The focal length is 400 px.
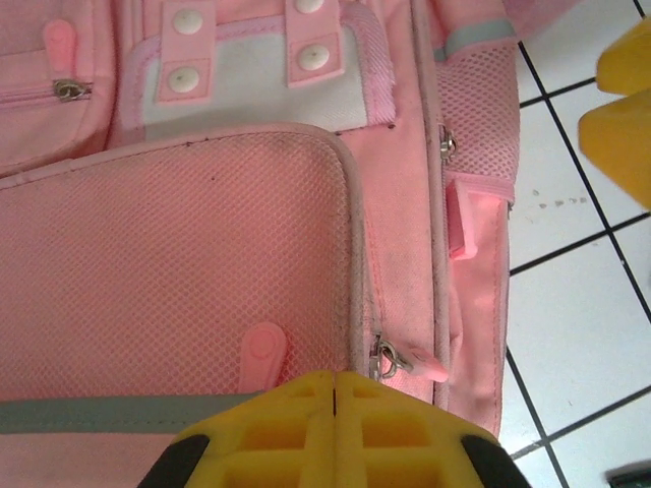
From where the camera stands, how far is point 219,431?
0.215ft

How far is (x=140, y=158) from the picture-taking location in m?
0.154

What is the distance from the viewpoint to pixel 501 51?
207 millimetres

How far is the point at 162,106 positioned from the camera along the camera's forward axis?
0.176 meters

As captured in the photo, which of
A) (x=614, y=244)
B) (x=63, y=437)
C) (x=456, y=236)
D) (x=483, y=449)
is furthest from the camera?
(x=614, y=244)

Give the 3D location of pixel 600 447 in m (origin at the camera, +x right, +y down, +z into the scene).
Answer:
(0.169, 0.123, 0.243)

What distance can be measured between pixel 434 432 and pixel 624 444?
0.853ft

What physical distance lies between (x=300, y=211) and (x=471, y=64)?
5.32 inches

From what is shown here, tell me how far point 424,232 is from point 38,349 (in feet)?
0.479

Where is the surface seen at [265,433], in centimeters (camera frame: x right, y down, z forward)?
(-1.0, 3.4, 7.2)

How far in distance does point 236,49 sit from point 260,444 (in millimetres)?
168

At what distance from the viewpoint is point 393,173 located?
0.157 m

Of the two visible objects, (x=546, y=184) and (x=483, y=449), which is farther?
(x=546, y=184)

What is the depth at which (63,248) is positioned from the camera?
153mm

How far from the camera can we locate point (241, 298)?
5.21 inches

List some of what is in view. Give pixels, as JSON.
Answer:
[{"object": "mesh pocket", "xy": [173, 254]}]

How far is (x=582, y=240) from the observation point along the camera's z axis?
10.27 inches

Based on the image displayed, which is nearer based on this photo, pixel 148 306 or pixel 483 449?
pixel 483 449
